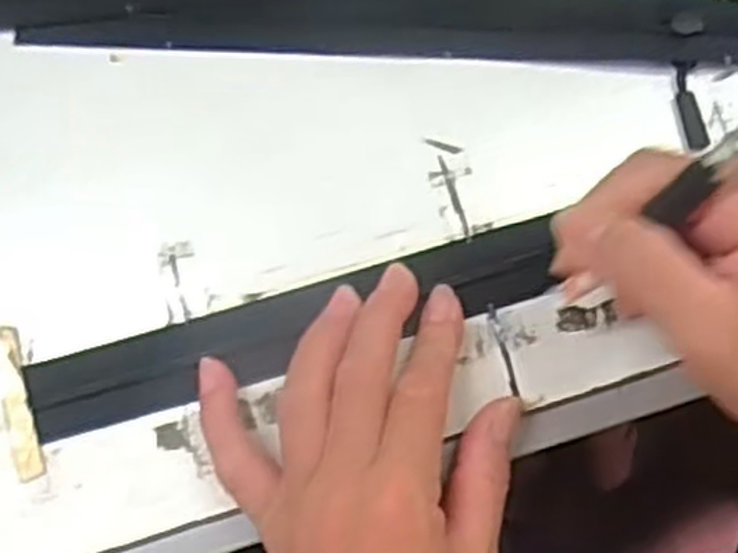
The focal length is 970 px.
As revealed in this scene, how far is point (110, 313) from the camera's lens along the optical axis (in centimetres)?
38.3

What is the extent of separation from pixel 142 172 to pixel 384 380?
13.5cm

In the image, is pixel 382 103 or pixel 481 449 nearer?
pixel 481 449

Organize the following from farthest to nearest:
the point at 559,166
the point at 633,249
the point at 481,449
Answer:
the point at 559,166, the point at 481,449, the point at 633,249

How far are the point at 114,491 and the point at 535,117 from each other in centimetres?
22.0

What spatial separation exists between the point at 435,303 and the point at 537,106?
0.094 m

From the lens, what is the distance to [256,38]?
0.405 metres

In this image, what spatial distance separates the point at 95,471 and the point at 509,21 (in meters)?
0.244

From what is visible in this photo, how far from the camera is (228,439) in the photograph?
357 millimetres

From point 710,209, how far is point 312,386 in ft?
0.492

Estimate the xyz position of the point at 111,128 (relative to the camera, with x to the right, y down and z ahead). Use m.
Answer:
(-0.104, -0.060, 0.400)

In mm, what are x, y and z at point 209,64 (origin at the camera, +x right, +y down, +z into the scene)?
(-66, -87, 403)

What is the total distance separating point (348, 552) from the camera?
12.66 inches

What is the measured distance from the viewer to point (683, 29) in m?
0.386

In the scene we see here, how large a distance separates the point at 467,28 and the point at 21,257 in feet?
0.664

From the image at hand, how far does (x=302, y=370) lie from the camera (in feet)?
1.151

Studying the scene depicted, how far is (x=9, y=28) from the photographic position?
0.409 meters

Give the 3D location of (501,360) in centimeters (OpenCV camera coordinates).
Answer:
(5.1, 3.3, 37.3)

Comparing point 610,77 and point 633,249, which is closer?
point 633,249

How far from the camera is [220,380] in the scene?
366 millimetres

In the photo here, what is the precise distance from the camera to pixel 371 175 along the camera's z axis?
1.277 ft

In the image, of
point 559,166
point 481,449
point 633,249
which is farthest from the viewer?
point 559,166
